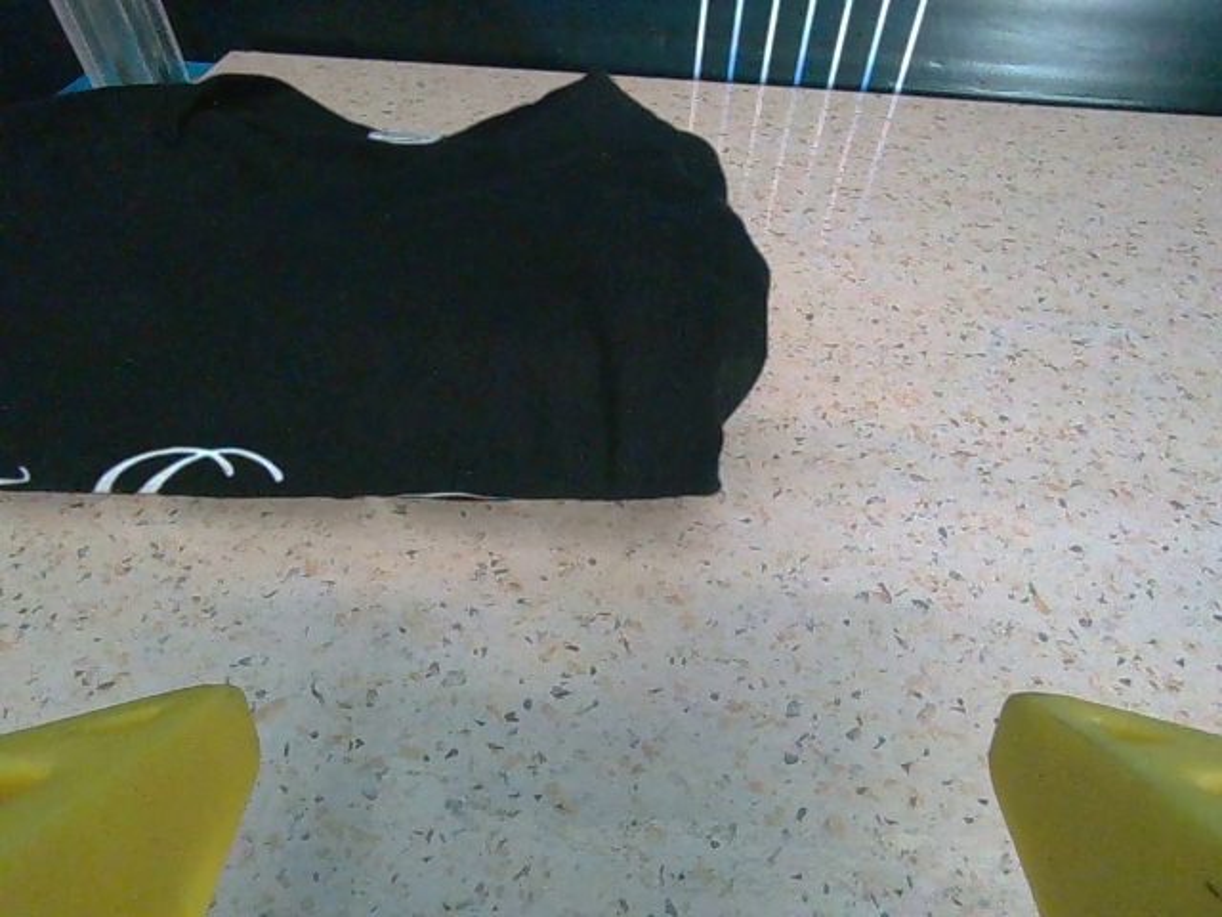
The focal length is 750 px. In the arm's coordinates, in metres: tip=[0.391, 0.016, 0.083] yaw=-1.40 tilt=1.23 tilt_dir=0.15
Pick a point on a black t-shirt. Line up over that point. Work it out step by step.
Black t-shirt: at (363, 285)
Where the gripper would land: (604, 883)
Error right in the image ≈ -0.067 m
Error up in the image ≈ 0.125 m
Image right, in the arm's axes = (cos(yaw), sin(yaw)) = (cos(-1.40), sin(-1.40)) = (0.170, -0.985)
Image up, in the arm's axes = (-sin(yaw), cos(yaw)) = (0.985, 0.170)
Move = error right · image right + error up · image up = -0.067 · (0.170, -0.985) + 0.125 · (0.985, 0.170) = (0.112, 0.087) m
New position = tip + move = (0.391, 0.016) + (0.112, 0.087) = (0.503, 0.103) m
Distance to move = √(0.112² + 0.087²) = 0.142 m
Lined up before moving (within 0.02 m)? 0.142 ≥ 0.02, so no
